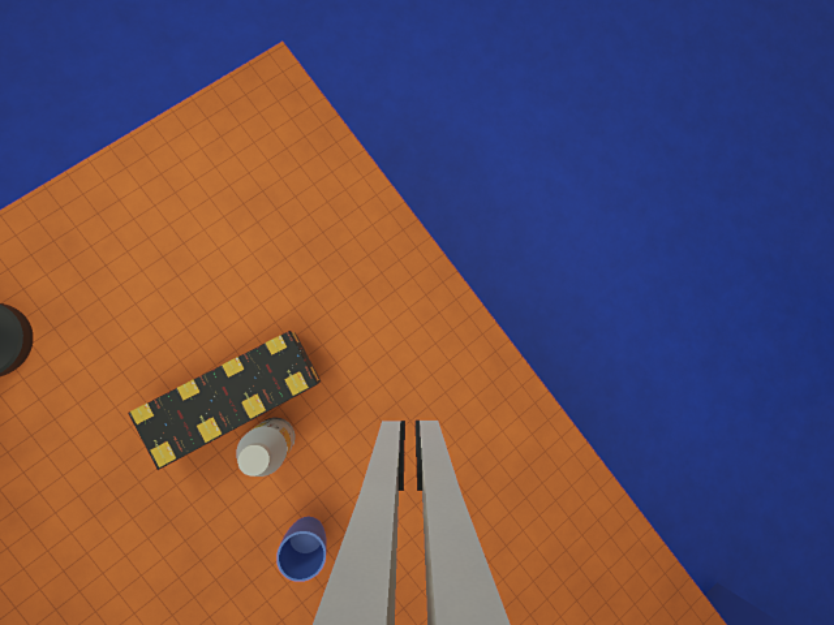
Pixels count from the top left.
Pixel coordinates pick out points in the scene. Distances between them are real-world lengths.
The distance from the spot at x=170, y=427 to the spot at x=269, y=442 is 11.8 cm.
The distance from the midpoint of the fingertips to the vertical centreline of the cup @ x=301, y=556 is 21.2 cm.
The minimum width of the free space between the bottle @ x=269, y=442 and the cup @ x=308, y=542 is 7.4 cm.
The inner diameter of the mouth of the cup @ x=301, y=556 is 4.9 cm.
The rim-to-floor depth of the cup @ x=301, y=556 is 5.5 cm.
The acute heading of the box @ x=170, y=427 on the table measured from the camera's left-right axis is 28°.
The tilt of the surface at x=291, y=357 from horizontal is 0°.
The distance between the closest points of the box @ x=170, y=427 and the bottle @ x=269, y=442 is 0.9 cm.
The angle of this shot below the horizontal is 80°.
